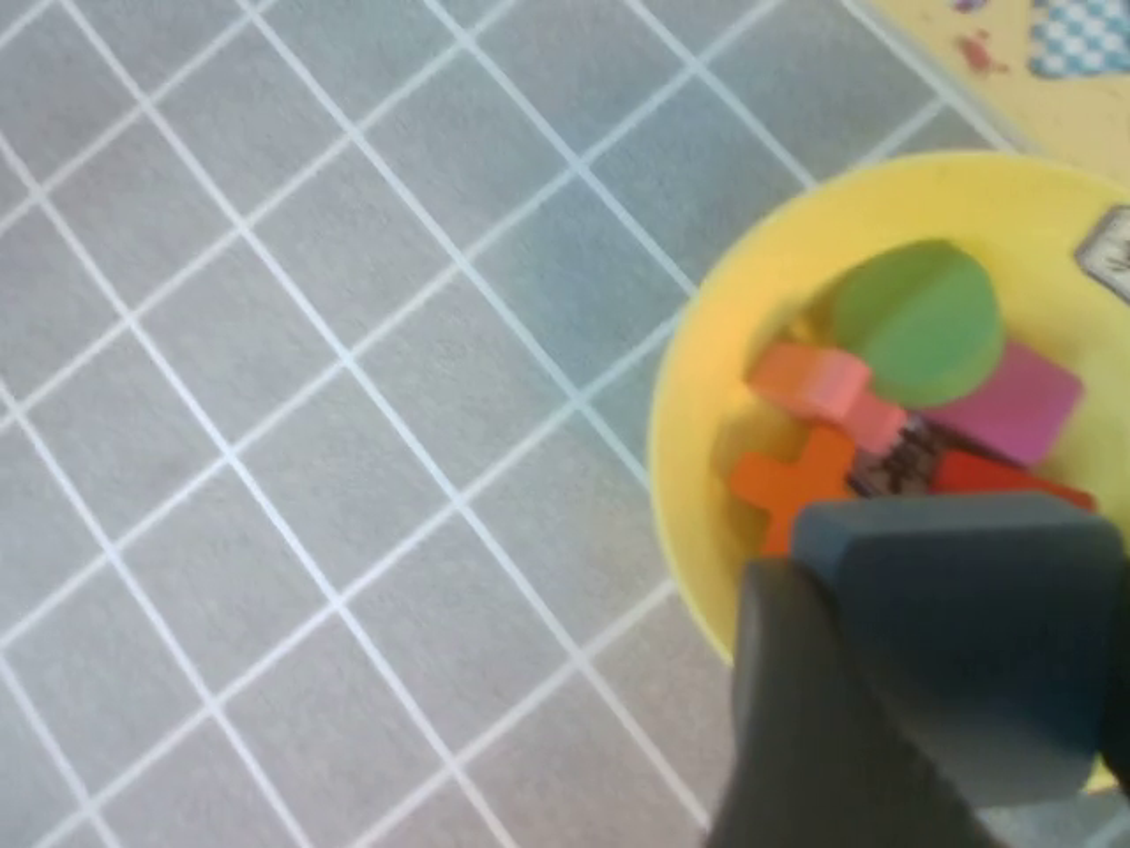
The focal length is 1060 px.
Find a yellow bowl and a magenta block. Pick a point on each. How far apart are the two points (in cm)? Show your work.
Yellow bowl: pixel (680, 424), depth ≈ 22.7 cm
Magenta block: pixel (1016, 405), depth ≈ 23.0 cm
Offset across the image ≈ 7.2 cm
Depth offset = 23.0 - 22.7 = 0.3 cm
Straight-line distance = √(offset across the image² + depth offset²) = √(7.2² + 0.3²) = 7.2 cm
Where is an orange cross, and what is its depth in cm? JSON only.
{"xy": [784, 486], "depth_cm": 23.5}
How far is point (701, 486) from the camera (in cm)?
23.4
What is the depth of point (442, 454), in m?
0.268
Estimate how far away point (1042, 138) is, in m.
0.254
